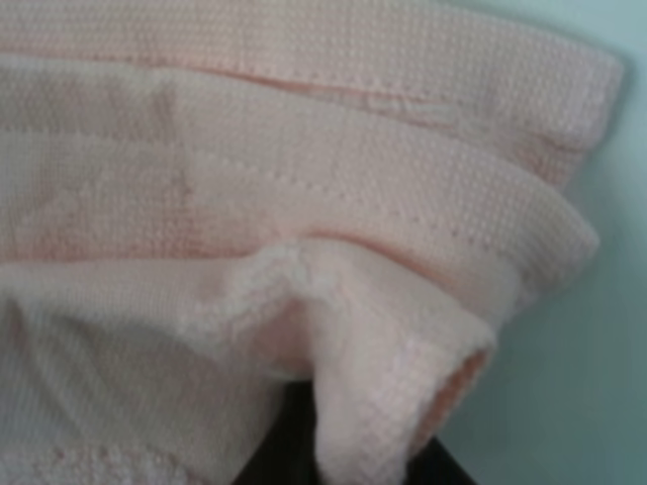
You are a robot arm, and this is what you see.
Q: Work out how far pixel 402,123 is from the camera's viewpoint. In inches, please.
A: 3.8 in
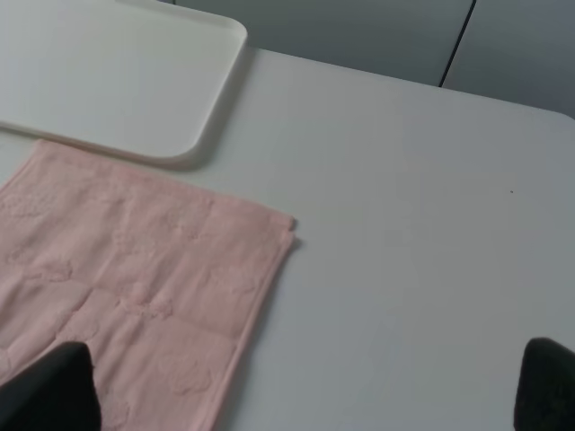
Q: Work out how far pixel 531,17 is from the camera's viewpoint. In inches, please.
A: 22.7 in
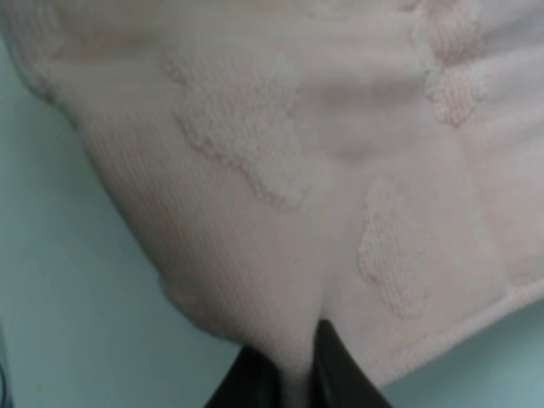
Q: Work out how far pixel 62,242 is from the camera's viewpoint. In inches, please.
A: 6.8 in
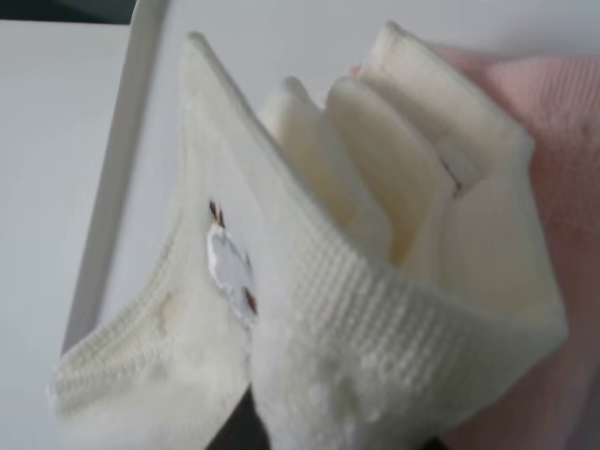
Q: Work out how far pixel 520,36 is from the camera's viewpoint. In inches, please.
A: 6.6 in
